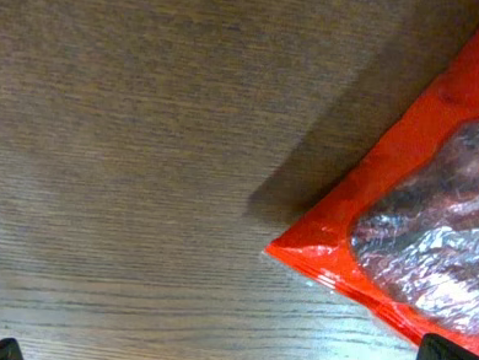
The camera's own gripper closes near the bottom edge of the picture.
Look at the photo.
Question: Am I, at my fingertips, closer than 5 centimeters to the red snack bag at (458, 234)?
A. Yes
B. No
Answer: B

